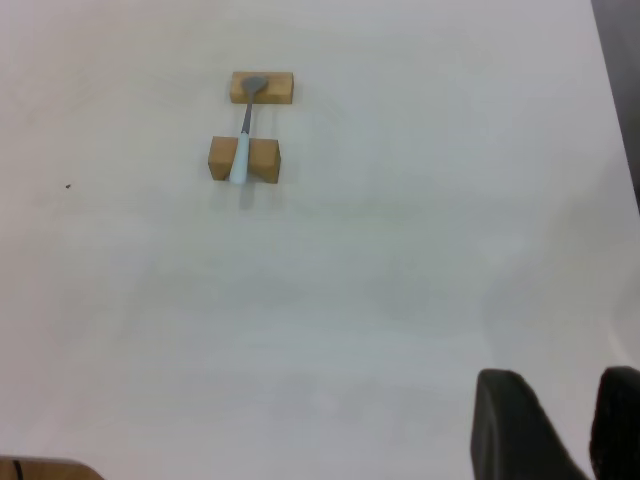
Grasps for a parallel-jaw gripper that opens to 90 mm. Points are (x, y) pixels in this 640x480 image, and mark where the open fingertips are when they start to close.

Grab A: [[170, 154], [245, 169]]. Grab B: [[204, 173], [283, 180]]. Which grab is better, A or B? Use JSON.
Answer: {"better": "B", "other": "finger_hits_object"}

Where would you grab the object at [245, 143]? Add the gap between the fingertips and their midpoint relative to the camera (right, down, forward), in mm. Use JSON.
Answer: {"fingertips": [[202, 184], [294, 164]], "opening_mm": 87, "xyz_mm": [-61, -66, 565]}

